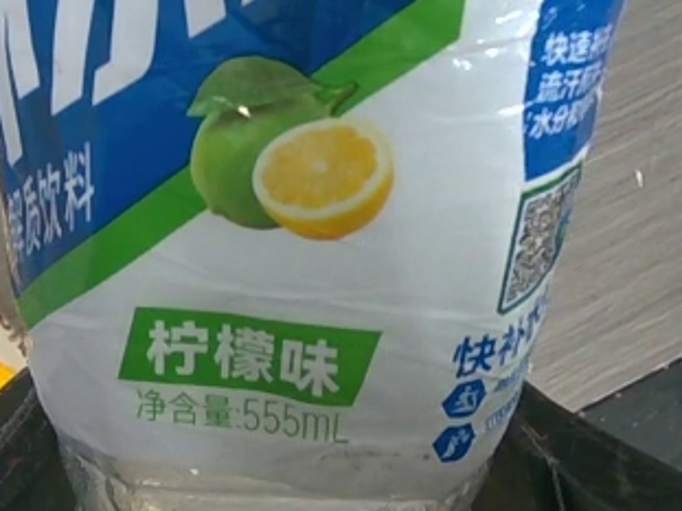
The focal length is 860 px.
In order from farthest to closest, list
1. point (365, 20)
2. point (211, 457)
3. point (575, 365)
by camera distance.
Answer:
1. point (575, 365)
2. point (211, 457)
3. point (365, 20)

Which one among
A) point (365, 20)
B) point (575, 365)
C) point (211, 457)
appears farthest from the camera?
point (575, 365)

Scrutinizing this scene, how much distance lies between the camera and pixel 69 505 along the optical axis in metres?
0.109

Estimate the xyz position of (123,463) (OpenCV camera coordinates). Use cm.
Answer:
(-2.3, 2.2, 9.0)

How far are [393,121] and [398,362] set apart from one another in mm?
24

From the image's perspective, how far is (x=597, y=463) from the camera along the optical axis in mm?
91

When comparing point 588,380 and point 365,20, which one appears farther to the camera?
point 588,380

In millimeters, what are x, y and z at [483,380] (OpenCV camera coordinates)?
(14, 12, 84)

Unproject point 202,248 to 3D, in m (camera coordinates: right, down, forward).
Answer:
(-0.012, -0.001, 0.074)

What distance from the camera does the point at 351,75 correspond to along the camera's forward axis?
0.066 metres

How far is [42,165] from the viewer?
7.4 cm

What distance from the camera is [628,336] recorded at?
1.497 ft

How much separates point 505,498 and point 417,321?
0.032 m

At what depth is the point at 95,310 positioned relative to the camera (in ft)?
0.261

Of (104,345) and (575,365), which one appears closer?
(104,345)

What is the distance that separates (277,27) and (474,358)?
0.119 ft

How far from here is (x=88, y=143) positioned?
2.81 inches

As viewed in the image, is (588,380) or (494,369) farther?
(588,380)

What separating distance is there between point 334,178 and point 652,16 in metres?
0.432

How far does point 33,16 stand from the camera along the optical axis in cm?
6.8

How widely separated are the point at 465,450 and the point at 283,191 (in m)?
0.036

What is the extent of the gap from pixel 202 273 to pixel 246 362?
1.1 centimetres

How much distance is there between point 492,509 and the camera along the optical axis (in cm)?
10.3
